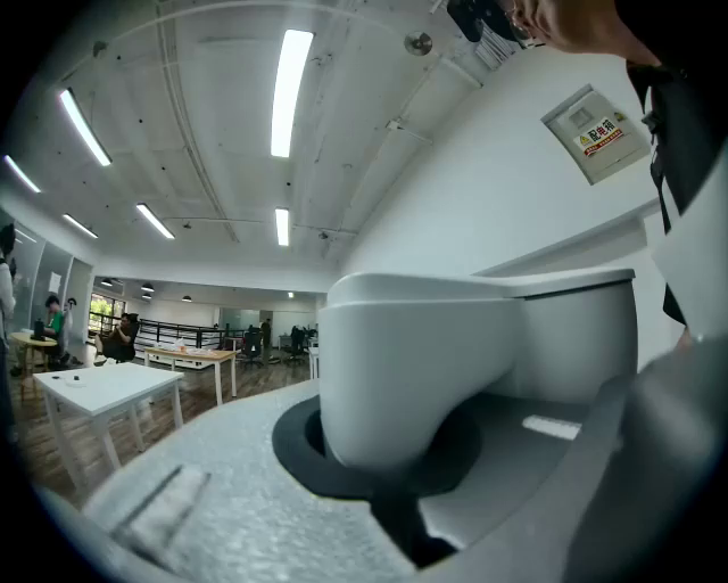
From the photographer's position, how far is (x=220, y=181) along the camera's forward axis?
1.915 metres

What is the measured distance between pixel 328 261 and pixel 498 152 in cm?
414.8

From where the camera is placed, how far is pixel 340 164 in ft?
6.336

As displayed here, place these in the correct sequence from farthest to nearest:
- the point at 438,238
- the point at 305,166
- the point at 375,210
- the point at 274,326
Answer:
the point at 274,326, the point at 375,210, the point at 305,166, the point at 438,238

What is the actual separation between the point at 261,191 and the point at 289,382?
3.429 metres

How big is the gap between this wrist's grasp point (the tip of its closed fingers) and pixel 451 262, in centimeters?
128.5

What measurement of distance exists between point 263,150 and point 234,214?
1.714 metres

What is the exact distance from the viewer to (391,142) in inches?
58.63

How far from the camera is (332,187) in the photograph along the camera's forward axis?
7.577 feet

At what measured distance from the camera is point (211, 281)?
3195 millimetres

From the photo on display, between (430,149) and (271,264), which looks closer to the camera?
(430,149)

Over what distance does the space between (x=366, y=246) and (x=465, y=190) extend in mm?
1814

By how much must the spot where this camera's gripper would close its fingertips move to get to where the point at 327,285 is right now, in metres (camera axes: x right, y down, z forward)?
(-1.059, -0.109, 4.225)

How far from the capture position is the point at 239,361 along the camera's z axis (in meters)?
4.002

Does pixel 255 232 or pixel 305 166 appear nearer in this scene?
pixel 305 166

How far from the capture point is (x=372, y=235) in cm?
254.4

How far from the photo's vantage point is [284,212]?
211.7 cm

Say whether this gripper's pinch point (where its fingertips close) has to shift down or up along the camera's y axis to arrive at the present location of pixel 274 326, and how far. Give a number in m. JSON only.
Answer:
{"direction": "down", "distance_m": 1.256}

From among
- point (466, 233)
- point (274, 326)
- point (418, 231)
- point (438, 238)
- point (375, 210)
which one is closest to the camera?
point (466, 233)

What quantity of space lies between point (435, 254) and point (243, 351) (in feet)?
15.626

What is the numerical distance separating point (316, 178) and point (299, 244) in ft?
6.789

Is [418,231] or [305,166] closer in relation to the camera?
[418,231]

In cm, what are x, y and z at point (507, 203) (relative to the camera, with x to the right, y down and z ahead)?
(82.0, -49.5, 78.9)

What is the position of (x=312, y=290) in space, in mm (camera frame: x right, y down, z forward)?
(-1386, 88, 4155)

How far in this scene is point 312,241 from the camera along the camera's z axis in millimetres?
3888

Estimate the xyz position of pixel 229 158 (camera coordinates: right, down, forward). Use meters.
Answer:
(-1.880, -1.742, 1.623)

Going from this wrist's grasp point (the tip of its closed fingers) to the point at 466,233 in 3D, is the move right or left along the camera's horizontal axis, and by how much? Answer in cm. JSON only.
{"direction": "right", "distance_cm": 68.2}
